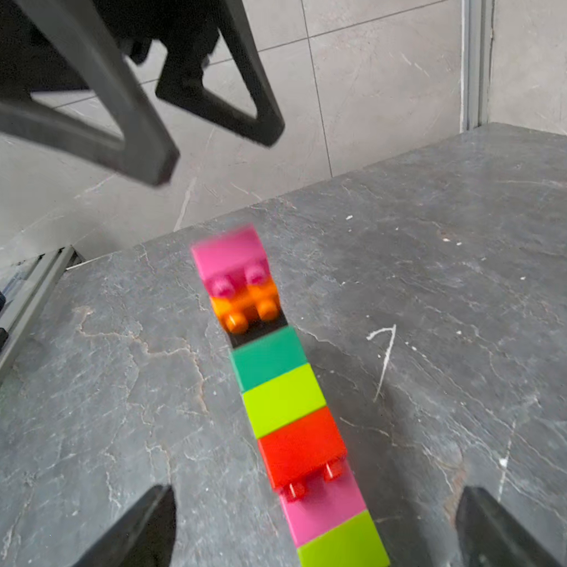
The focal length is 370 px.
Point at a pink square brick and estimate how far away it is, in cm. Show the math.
Position in the image: (332, 502)
Edges: (287, 520), (357, 484)
Size in pixels = sqrt((357 - 287)^2 + (520 - 484)^2) = 79 px
Real size: about 2.9 cm
Distance from the camera = focal length * real size / size in pixels = 370 * 2.9 / 79 = 13.6 cm
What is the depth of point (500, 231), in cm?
35.9
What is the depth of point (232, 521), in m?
0.195
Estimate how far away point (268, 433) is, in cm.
14.9
